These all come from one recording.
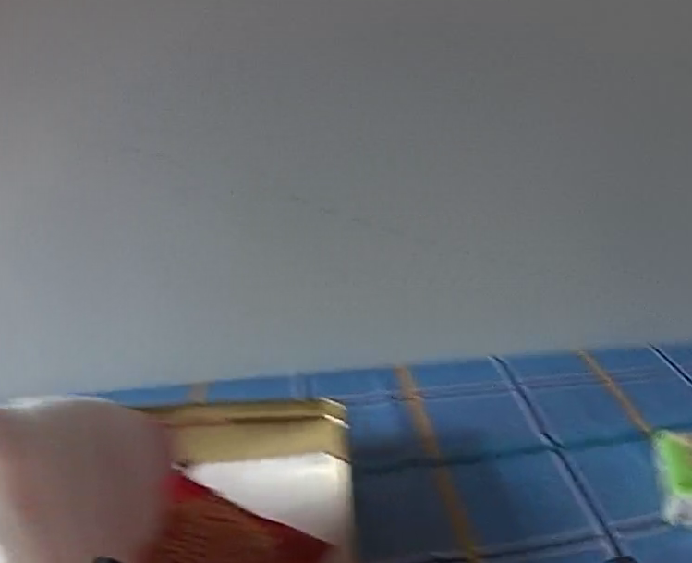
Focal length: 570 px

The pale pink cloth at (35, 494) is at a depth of 7 inches.
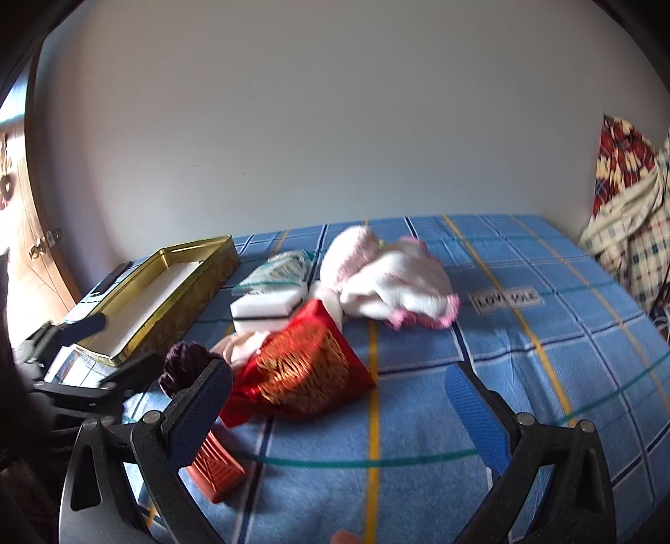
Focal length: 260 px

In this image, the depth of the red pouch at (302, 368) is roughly 7 inches.
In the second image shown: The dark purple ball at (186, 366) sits 7 inches from the camera.
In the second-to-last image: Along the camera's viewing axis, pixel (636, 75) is 15 inches out.
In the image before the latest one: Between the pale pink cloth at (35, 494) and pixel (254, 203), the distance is 10 inches.
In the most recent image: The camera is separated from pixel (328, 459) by 6 inches.
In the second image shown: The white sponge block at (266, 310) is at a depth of 9 inches.
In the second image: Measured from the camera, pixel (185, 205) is 20 inches away.
